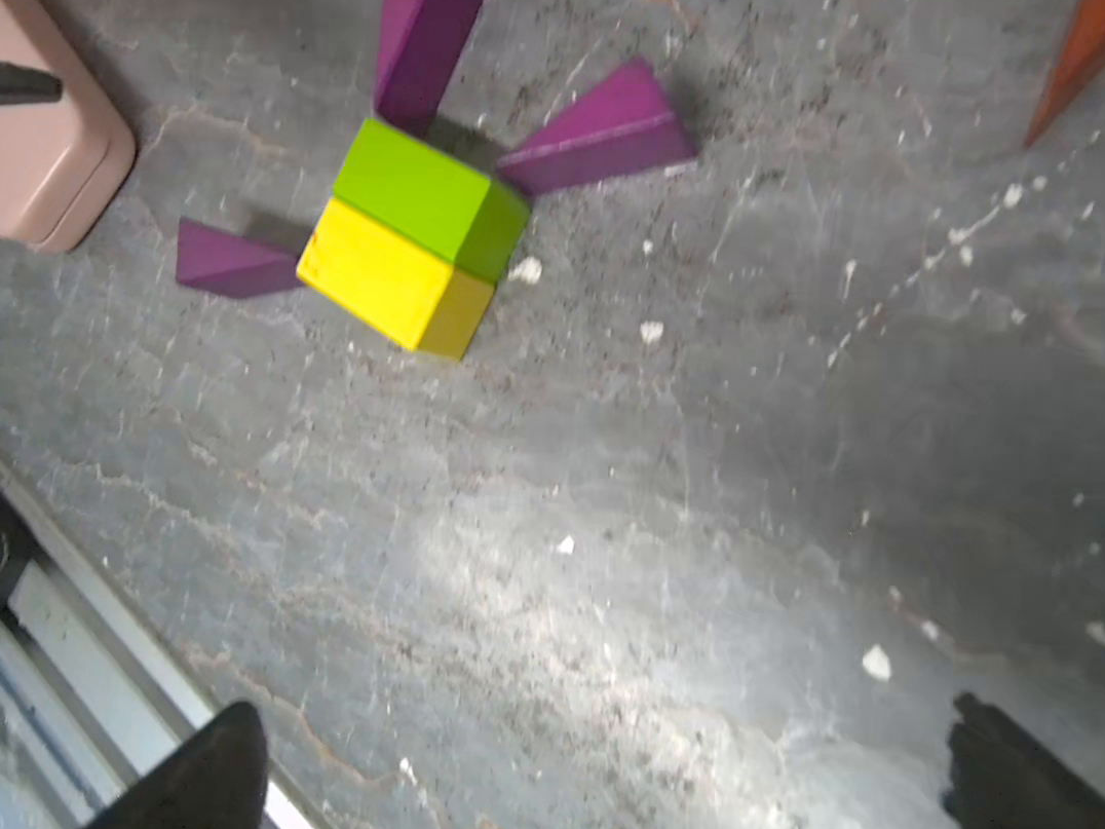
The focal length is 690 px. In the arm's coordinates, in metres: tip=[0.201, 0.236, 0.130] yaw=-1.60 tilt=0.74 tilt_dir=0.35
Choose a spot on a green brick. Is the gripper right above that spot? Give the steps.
Green brick: at (442, 203)
Spot straight below the gripper: (753, 607)
Gap right in the image ≈ -0.094 m
Gap up in the image ≈ 0.117 m
Image right, in the arm's axes = (cos(yaw), sin(yaw)) = (cos(-1.60), sin(-1.60)) = (-0.029, -1.000)
Image up, in the arm's axes = (-sin(yaw), cos(yaw)) = (1.000, -0.029)
Move = gap right * image right + gap up * image up = -0.094 * (-0.029, -1.000) + 0.117 * (1.000, -0.029) = (0.120, 0.091) m
New position = tip + move = (0.201, 0.236) + (0.120, 0.091) = (0.321, 0.327) m
Distance to move = sqrt(0.120^2 + 0.091^2) = 0.151 m
Lined up (within 0.02 m)? 0.151 >= 0.02, so no
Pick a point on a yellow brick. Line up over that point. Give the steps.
Yellow brick: at (366, 268)
Spot straight below the gripper: (753, 607)
Gap right in the image ≈ -0.123 m
Gap up in the image ≈ 0.099 m
Image right, in the arm's axes = (cos(yaw), sin(yaw)) = (cos(-1.60), sin(-1.60)) = (-0.029, -1.000)
Image up, in the arm's axes = (-sin(yaw), cos(yaw)) = (1.000, -0.029)
Move = gap right * image right + gap up * image up = -0.123 * (-0.029, -1.000) + 0.099 * (1.000, -0.029) = (0.103, 0.120) m
New position = tip + move = (0.201, 0.236) + (0.103, 0.120) = (0.304, 0.356) m
Distance to move = sqrt(0.103^2 + 0.120^2) = 0.158 m
Lined up before moving (within 0.02 m)? 0.158 >= 0.02, so no
